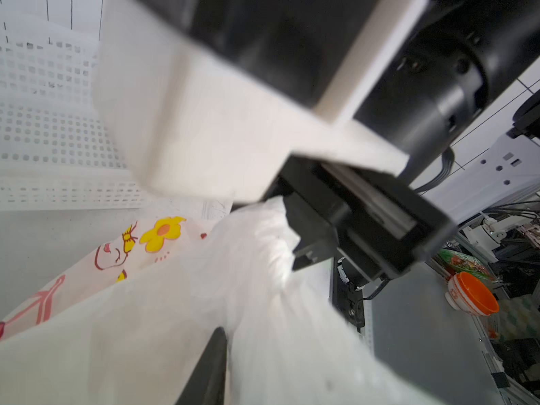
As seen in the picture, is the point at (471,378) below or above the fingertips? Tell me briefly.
The point at (471,378) appears below the fingertips in the picture.
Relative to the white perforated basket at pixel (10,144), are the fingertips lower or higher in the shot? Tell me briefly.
The fingertips are lower in the shot.
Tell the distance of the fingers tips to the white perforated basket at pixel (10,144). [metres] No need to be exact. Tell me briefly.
Estimated at 0.39 m.
